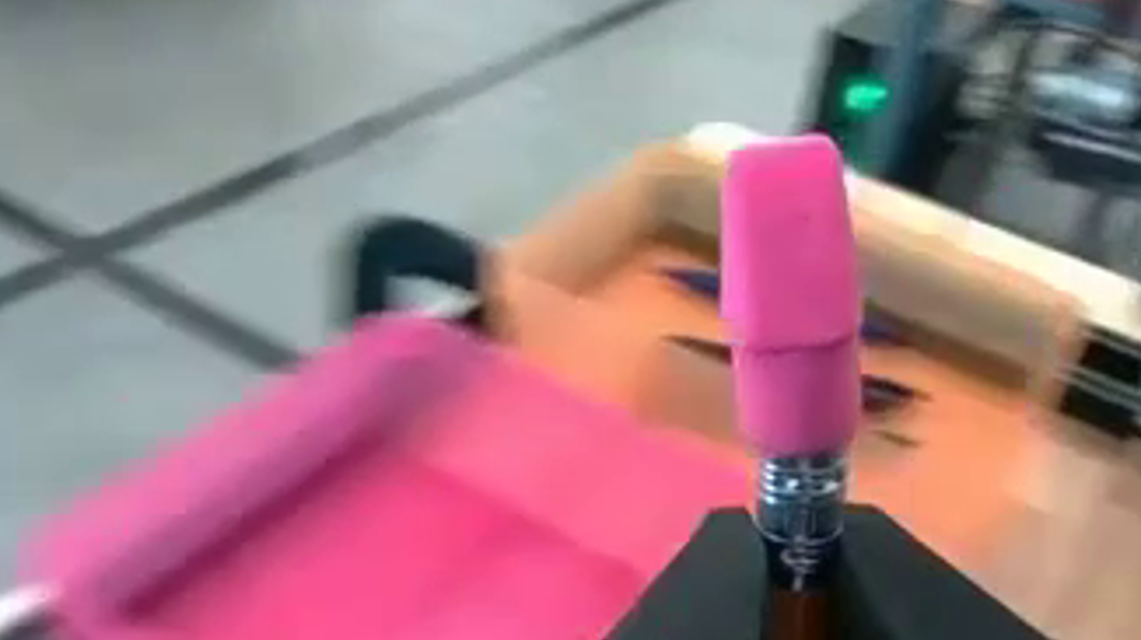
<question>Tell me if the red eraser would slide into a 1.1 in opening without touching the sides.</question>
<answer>yes</answer>
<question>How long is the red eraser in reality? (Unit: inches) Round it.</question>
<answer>1</answer>
